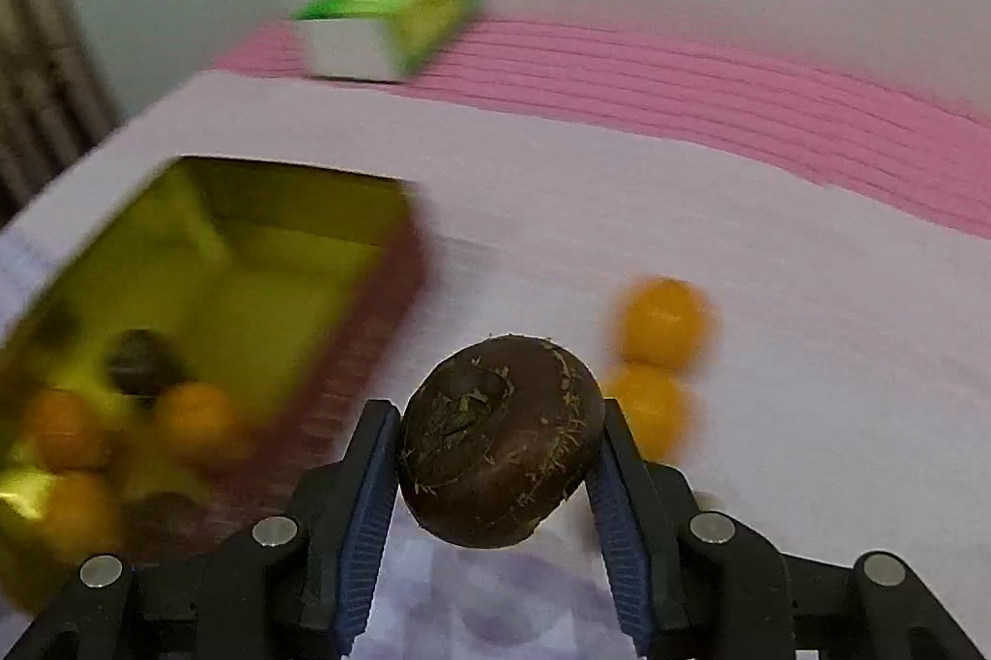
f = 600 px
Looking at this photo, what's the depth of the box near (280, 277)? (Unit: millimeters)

Roughly 300mm from the viewpoint.

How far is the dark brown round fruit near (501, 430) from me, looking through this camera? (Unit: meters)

0.097m, roughly.

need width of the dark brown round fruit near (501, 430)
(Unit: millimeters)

Close to 41mm.

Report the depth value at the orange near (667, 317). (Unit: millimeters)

218mm, roughly.

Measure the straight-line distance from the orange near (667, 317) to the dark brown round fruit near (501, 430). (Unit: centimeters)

It's about 13.7cm.

